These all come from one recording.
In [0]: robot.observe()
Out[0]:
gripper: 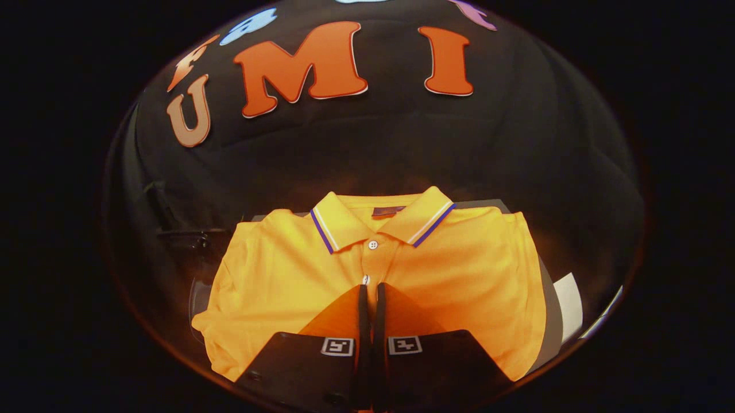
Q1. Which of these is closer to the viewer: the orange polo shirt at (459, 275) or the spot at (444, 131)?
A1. The orange polo shirt at (459, 275).

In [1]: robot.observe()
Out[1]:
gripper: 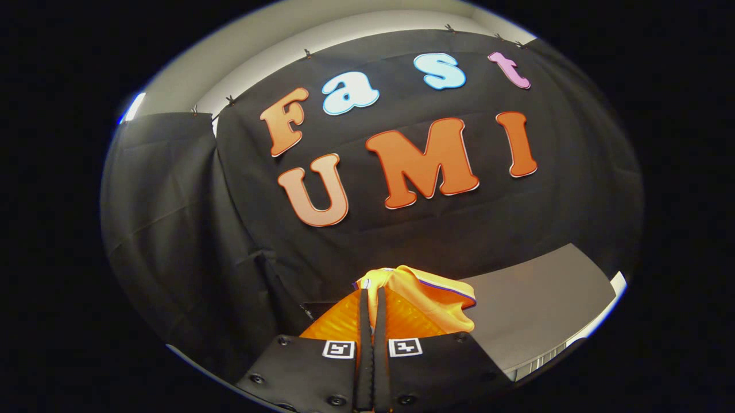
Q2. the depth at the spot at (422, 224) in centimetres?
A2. 69.8 cm.

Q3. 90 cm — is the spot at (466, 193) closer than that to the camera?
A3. Yep.

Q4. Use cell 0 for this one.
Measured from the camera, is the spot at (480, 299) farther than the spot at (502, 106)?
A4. Nope.

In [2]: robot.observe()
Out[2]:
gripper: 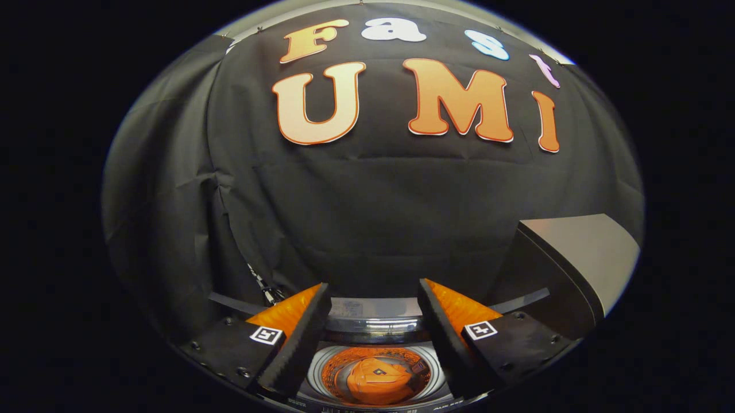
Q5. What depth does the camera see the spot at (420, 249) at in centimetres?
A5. 62.1 cm.

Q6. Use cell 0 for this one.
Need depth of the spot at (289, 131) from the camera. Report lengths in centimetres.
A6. 45.6 cm.

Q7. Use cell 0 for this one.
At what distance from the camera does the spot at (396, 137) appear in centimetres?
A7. 50.1 cm.

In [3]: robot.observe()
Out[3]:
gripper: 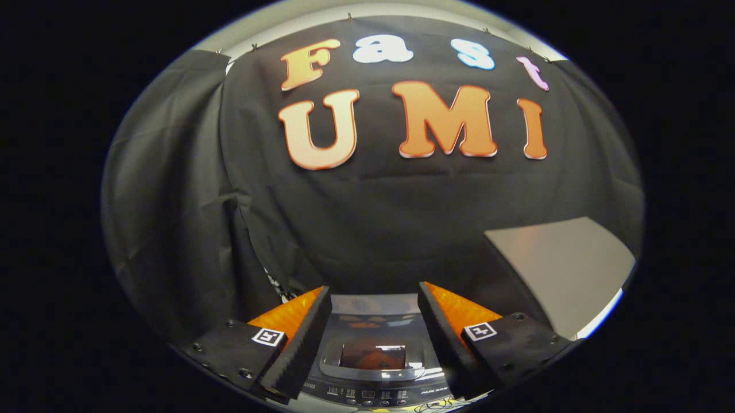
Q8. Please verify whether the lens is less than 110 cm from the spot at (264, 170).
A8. Yep.

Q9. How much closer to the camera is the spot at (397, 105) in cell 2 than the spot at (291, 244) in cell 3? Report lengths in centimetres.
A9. 32.9 cm.

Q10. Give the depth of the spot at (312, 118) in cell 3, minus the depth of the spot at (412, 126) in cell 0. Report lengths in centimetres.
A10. 8.5 cm.

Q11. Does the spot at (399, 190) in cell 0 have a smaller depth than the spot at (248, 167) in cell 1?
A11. Yep.

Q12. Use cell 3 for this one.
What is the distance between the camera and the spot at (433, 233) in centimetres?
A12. 66.8 cm.

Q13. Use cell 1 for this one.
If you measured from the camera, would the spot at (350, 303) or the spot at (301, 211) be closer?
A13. The spot at (350, 303).

